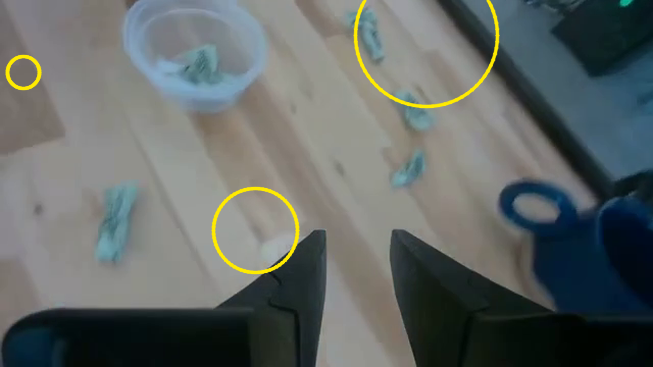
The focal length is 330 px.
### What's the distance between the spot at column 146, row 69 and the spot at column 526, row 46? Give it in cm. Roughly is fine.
258

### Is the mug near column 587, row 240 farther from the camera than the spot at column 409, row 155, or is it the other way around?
spot at column 409, row 155

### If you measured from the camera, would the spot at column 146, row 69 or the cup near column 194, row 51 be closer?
spot at column 146, row 69

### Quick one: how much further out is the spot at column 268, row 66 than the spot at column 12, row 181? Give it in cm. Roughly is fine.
11

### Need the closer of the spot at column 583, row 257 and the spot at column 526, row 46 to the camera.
spot at column 583, row 257

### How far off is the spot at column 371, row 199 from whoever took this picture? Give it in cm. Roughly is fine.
32

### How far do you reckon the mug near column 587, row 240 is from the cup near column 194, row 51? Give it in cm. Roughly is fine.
37

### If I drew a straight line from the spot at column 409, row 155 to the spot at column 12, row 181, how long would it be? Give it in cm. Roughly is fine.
33

